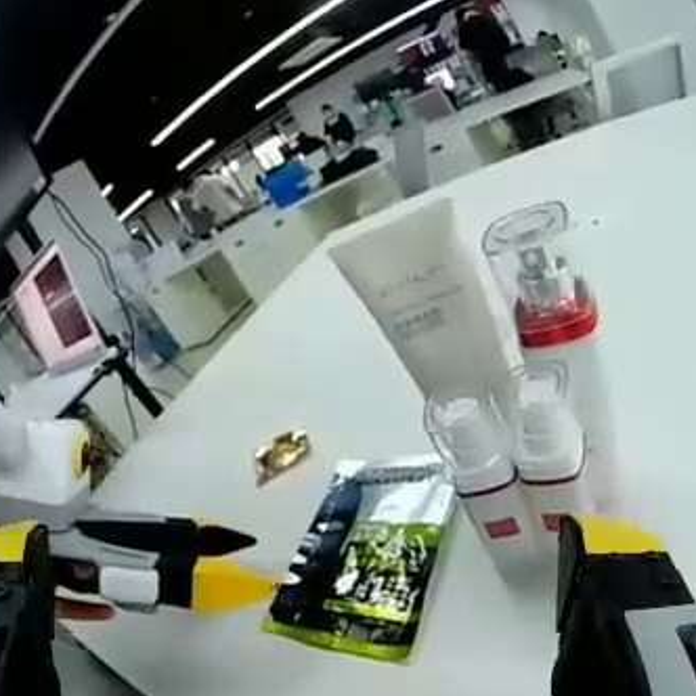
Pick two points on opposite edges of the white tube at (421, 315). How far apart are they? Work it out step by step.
Actual size ≈ 5.0 cm
Opposite edges: (383, 332), (481, 289)
Size in the image = sqrt((481 - 383)^2 + (332 - 289)^2) = 107 px
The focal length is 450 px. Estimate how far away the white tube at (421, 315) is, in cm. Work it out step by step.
Depth = focal length * actual size / size in the image = 450 * 5.0 / 107 = 21.0 cm
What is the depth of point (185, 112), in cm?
488.7
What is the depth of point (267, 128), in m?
5.119
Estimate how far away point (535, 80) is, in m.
2.557
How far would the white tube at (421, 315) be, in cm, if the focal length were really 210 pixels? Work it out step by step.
Depth = focal length * actual size / size in the image = 210 * 5.0 / 107 = 9.8 cm
